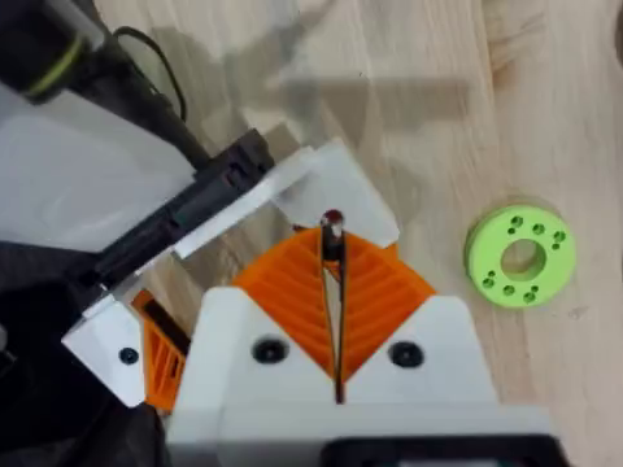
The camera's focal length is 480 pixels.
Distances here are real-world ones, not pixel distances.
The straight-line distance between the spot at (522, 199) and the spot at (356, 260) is 0.293 m.
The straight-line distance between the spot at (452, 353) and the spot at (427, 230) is 0.303 m.
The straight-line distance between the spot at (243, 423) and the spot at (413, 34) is 0.344 m.
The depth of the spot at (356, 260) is 0.157 m.
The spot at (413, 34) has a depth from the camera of 0.365 m.
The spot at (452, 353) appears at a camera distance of 0.113 m.
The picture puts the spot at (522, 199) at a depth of 0.397 m.
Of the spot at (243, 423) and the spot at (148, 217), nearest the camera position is the spot at (243, 423).
